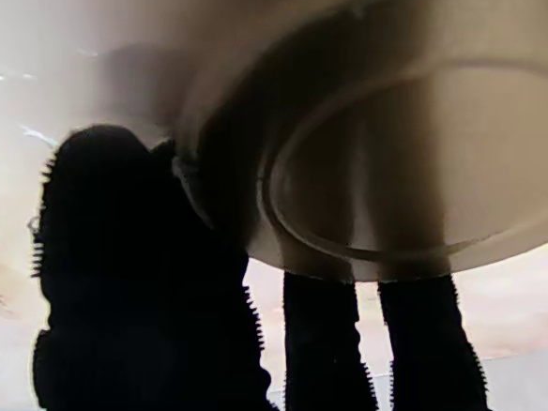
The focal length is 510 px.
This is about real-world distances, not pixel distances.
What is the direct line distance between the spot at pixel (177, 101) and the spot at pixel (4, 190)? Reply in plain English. The distance is about 60 millimetres.
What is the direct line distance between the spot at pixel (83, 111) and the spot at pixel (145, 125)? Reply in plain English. The distance is about 13 millimetres.
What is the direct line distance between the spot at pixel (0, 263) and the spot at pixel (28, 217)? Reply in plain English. The distance is about 36 millimetres.
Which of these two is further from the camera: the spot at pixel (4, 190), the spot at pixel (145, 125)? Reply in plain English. I'd go with the spot at pixel (4, 190).
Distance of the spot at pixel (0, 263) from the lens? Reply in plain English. It's roughly 177 millimetres from the lens.
